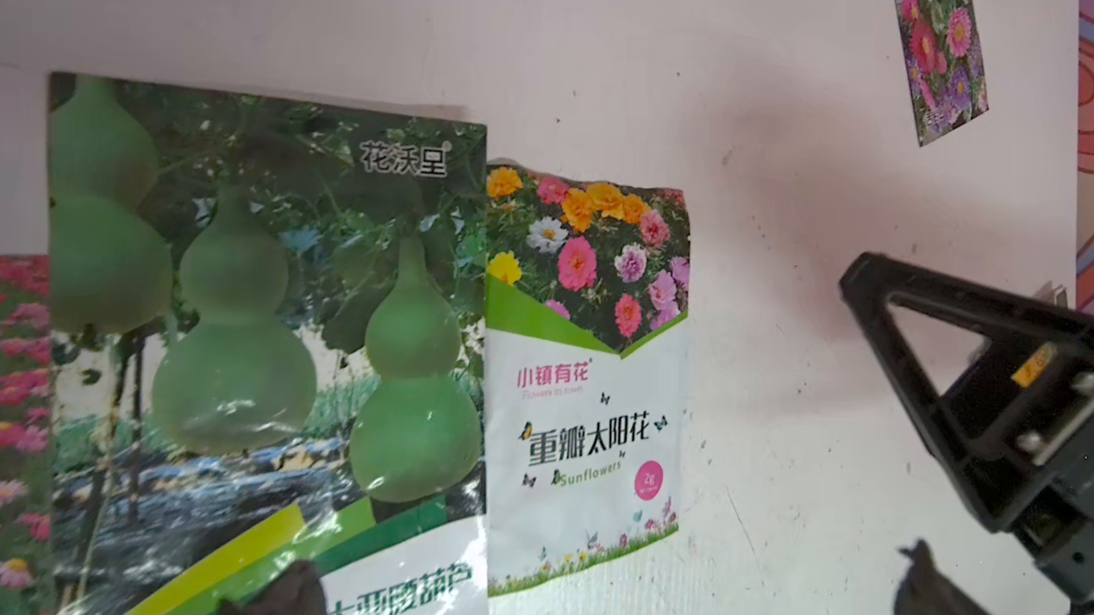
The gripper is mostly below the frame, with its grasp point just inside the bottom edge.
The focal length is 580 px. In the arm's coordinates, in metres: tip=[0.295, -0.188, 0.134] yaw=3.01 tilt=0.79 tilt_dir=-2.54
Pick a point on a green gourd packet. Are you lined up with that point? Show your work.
Green gourd packet: pixel (265, 339)
Going straight down, the gripper lands at: (387, 442)
Error right in the picture ≈ -0.035 m
Error up in the picture ≈ 0.034 m
Picture right, in the arm's axes = (cos(yaw), sin(yaw)) = (cos(3.01), sin(3.01)) = (-0.991, 0.131)
Picture up, in the arm's axes = (-sin(yaw), cos(yaw)) = (-0.131, -0.991)
Move = error right × picture right + error up × picture up = -0.035 × (-0.991, 0.131) + 0.034 × (-0.131, -0.991) = (0.030, -0.038) m
Target = tip + move = (0.295, -0.188) + (0.030, -0.038) = (0.325, -0.226) m
Length of the move = √(0.030² + (-0.038)²) = 0.048 m
Lined up (within 0.02 m)? 0.048 ≥ 0.02, so no
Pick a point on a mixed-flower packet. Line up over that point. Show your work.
Mixed-flower packet: pixel (585, 384)
Going straight down, the gripper lands at: (387, 442)
Error right in the picture ≈ 0.078 m
Error up in the picture ≈ 0.010 m
Picture right, in the arm's axes = (cos(yaw), sin(yaw)) = (cos(3.01), sin(3.01)) = (-0.991, 0.131)
Picture up, in the arm's axes = (-sin(yaw), cos(yaw)) = (-0.131, -0.991)
Move = error right × picture right + error up × picture up = 0.078 × (-0.991, 0.131) + 0.010 × (-0.131, -0.991) = (-0.079, 0.000) m
Target = tip + move = (0.295, -0.188) + (-0.079, 0.000) = (0.216, -0.188) m
Length of the move = √((-0.079)² + 0.000²) = 0.079 m
Lined up to begin with (within 0.02 m)? 0.079 ≥ 0.02, so no
